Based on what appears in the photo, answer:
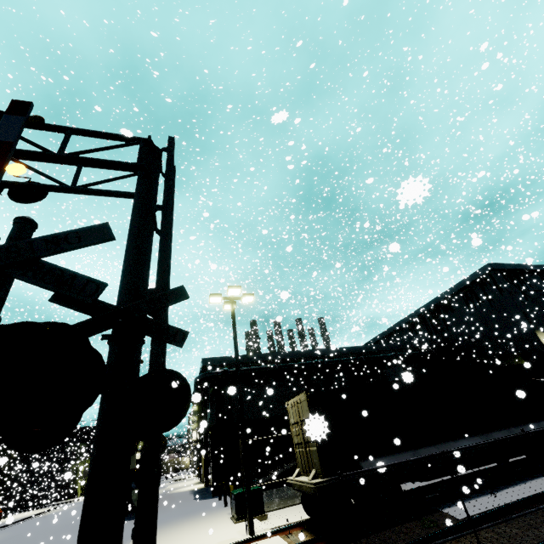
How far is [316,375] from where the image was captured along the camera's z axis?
2883 cm

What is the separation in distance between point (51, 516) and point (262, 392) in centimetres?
2960

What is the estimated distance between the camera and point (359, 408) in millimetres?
10336

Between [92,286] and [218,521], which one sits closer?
[92,286]

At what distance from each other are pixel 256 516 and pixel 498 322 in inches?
1237

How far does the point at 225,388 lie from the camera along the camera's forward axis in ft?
85.7

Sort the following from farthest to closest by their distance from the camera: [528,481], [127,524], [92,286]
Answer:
[127,524], [528,481], [92,286]

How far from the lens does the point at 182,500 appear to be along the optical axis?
73.6 feet

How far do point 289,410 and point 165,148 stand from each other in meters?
11.0

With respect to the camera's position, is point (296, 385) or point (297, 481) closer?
point (297, 481)

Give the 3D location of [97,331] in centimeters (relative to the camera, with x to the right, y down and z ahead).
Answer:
(-222, 76, 345)

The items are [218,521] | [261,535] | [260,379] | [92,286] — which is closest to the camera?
[92,286]

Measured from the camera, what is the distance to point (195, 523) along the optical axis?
530 inches

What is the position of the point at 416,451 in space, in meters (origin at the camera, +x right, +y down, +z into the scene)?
(5.24, 6.51, 9.84)

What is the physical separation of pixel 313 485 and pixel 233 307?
854cm

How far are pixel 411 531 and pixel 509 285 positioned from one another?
32.0 metres

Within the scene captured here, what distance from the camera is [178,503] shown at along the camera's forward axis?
20.9 m

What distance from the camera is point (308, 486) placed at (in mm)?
8805

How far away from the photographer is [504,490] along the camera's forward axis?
969 centimetres

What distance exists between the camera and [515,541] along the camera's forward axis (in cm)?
603

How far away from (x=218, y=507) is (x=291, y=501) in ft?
17.1

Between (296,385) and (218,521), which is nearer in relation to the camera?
(218,521)

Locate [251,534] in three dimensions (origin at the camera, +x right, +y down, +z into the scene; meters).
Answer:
(-0.75, 9.51, 9.86)
